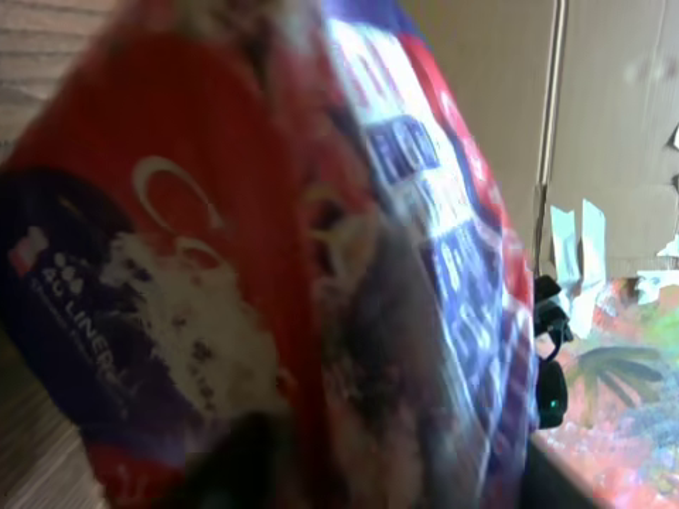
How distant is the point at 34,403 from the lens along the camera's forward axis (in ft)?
0.476

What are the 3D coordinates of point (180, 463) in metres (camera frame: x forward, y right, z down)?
(0.099, -0.034, 0.044)

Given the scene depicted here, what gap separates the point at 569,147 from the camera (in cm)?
94.3

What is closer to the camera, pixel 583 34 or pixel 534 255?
pixel 583 34

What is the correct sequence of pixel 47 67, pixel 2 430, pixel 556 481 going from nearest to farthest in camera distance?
pixel 556 481
pixel 2 430
pixel 47 67

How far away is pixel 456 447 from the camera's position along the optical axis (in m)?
0.063

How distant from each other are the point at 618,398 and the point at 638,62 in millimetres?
832

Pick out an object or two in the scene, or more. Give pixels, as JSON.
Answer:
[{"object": "pouch", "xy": [266, 270]}]

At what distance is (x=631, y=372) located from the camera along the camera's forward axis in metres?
1.139

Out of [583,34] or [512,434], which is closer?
[512,434]

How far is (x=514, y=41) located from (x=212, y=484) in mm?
1002

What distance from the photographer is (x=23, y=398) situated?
141mm

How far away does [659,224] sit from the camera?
985mm

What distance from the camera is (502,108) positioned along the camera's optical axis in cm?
92.3

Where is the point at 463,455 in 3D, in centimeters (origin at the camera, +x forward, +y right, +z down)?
(6.3, 1.7, 2.8)

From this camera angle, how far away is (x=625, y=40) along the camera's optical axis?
34.01 inches

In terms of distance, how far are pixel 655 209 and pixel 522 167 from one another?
0.324 metres

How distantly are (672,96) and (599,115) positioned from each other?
5.85 inches
